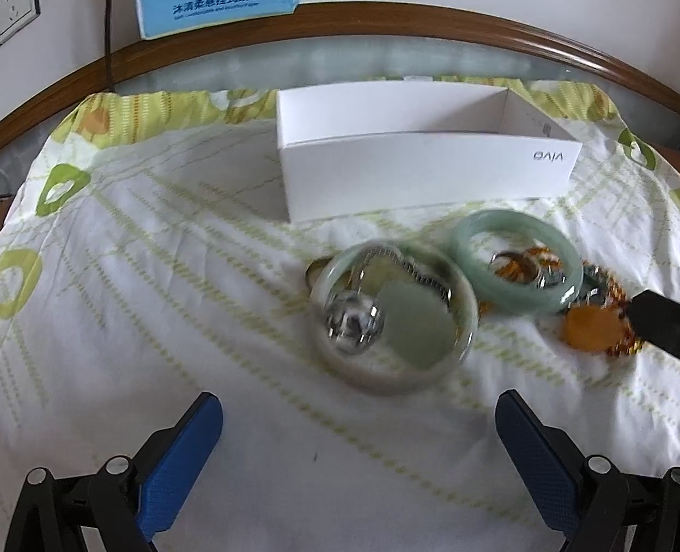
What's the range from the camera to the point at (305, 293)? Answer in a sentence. The point at (305, 293) sits 148 millimetres from the camera.
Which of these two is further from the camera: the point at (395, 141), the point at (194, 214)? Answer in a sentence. Between the point at (395, 141) and the point at (194, 214), the one lying at greater depth is the point at (194, 214).
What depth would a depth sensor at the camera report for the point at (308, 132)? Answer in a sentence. Looking through the camera, the point at (308, 132) is about 230 millimetres away.
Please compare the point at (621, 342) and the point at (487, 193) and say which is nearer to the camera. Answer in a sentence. Between the point at (621, 342) and the point at (487, 193), the one closer to the camera is the point at (621, 342).
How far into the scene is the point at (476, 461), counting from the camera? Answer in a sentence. The point at (476, 461) has a depth from the camera of 97 millimetres.
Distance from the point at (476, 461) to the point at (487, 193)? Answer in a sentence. The actual distance between the point at (487, 193) and the point at (476, 461) is close to 150 millimetres.
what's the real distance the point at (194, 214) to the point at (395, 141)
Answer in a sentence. From the point at (194, 214) to the point at (395, 141) it is 123 millimetres.
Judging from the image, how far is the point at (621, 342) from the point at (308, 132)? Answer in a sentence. A string stretched from the point at (621, 342) to the point at (308, 132) would measure 236 millimetres.
